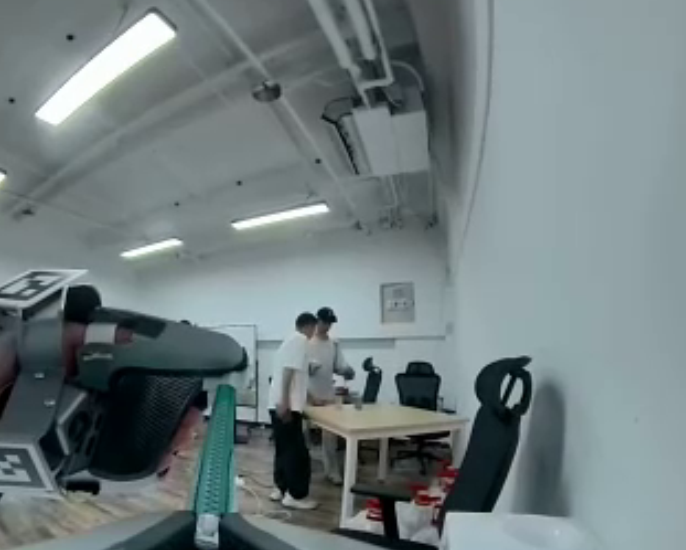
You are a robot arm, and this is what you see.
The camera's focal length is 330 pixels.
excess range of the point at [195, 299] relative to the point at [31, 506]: 4.12m
